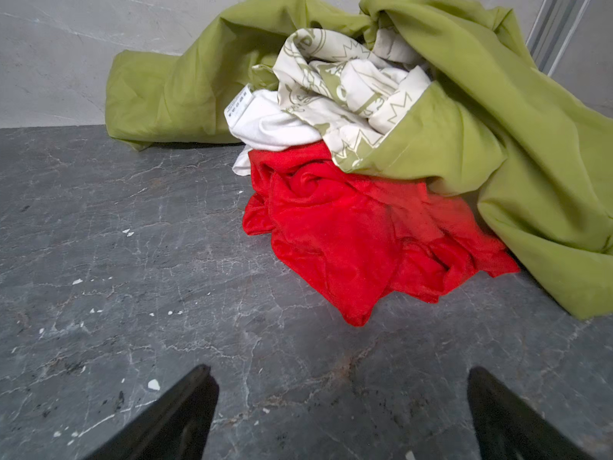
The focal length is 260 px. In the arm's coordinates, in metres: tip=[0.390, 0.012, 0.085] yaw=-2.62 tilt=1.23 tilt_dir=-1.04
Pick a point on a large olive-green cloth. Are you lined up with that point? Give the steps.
Large olive-green cloth: at (495, 131)
Where the gripper would land if lowered vertically: (340, 419)
Offset right in the picture: about 0.100 m
Offset up in the picture: about 0.126 m
Picture right, in the arm's axes = (cos(yaw), sin(yaw)) = (cos(-2.62), sin(-2.62)) = (-0.867, -0.498)
Picture up, in the arm's axes = (-sin(yaw), cos(yaw)) = (0.498, -0.867)
Move = offset right * picture right + offset up * picture up = 0.100 * (-0.867, -0.498) + 0.126 * (0.498, -0.867) = (-0.024, -0.159) m
New position = tip + move = (0.390, 0.012) + (-0.024, -0.159) = (0.366, -0.147) m
Length of the move = sqrt((-0.024)^2 + (-0.159)^2) = 0.161 m
Lined up (within 0.02 m)? 0.161 >= 0.02, so no
